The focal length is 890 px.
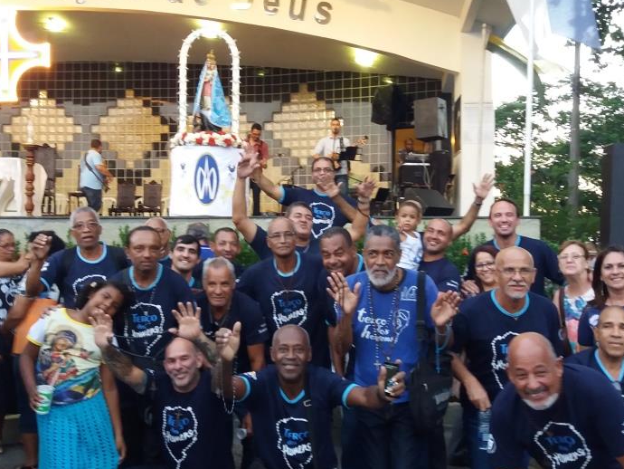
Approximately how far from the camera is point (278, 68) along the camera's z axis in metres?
18.4

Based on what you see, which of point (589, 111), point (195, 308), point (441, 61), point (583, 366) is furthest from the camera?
point (589, 111)

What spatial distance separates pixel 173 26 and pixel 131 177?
4.11 m

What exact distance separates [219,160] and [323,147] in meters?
4.09

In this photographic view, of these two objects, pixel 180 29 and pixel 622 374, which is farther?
pixel 180 29

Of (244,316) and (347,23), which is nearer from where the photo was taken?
(244,316)

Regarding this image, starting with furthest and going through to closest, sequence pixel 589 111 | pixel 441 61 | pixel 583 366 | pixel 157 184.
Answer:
pixel 589 111
pixel 157 184
pixel 441 61
pixel 583 366

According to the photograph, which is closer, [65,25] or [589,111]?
[65,25]

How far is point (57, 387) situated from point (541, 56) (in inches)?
321

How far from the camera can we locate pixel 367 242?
4657 millimetres

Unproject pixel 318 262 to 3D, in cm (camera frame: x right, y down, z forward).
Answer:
(4, 17, 539)

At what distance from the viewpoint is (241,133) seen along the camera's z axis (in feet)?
60.0

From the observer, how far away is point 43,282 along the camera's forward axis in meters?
5.46

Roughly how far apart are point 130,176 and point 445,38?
25.0ft

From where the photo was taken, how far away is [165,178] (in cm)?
1880

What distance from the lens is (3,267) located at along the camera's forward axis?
19.2 feet

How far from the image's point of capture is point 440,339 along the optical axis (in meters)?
4.48

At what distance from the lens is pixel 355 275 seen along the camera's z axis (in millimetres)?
4834

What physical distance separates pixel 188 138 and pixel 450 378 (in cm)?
736

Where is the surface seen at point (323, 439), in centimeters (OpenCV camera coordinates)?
(6, 101, 438)

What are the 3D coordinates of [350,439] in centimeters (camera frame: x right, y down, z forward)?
(21, 111, 479)

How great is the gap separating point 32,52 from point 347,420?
36.0 feet

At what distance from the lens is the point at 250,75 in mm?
18548
